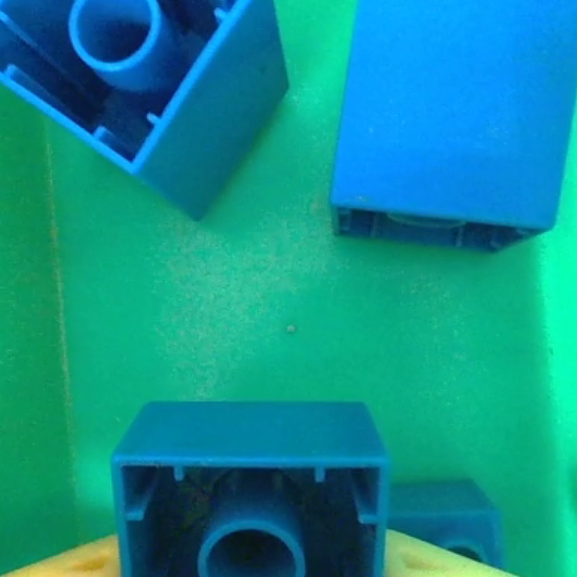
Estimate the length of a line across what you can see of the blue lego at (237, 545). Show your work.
Real size: about 3.2 cm
Endpoints: (120, 545), (383, 547)
Size in pixels = sqrt((383 - 120)^2 + (547 - 545)^2) = 263 px
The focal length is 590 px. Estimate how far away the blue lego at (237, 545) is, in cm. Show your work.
Distance = focal length * real size / size in pixels = 590 * 3.2 / 263 = 7.2 cm
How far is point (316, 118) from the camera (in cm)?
12.7
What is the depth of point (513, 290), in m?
0.122
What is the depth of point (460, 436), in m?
0.125
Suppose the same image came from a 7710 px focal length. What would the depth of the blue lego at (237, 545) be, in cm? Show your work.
Distance = focal length * real size / size in pixels = 7710 * 3.2 / 263 = 93.8 cm
